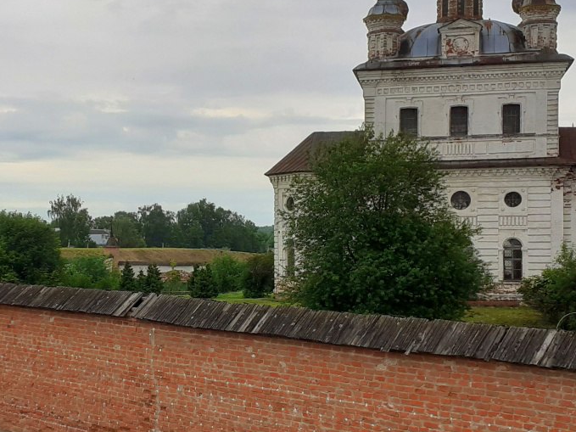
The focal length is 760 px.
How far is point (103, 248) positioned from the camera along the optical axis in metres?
75.7

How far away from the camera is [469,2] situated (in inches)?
1180

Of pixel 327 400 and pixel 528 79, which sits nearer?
pixel 327 400

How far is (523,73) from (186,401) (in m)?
23.6

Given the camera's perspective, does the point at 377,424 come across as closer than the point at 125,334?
Yes

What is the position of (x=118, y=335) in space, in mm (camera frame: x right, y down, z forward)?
(-1912, 1353, 8355)

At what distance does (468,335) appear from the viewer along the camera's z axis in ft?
20.9

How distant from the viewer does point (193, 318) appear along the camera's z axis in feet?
25.4

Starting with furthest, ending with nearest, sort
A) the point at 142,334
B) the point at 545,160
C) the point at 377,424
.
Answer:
the point at 545,160 > the point at 142,334 > the point at 377,424

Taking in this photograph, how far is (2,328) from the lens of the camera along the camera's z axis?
31.2ft

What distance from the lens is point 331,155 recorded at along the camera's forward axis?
18110 millimetres

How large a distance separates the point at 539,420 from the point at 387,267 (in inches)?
412

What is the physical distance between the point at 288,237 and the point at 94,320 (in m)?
10.8

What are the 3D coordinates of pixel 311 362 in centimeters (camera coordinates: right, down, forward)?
(19, 134, 703)

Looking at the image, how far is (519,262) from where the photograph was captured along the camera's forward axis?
28.7m

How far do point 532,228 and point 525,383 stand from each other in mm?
23403

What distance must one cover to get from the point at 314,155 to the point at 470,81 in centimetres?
1082

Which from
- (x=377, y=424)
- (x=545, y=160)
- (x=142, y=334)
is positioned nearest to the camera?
(x=377, y=424)

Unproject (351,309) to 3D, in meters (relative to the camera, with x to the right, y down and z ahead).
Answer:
(1.26, 1.98, 16.51)

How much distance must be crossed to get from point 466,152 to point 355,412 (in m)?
23.2

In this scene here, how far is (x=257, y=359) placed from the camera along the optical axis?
7348 millimetres

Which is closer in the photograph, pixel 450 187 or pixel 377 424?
pixel 377 424

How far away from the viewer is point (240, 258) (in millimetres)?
57335
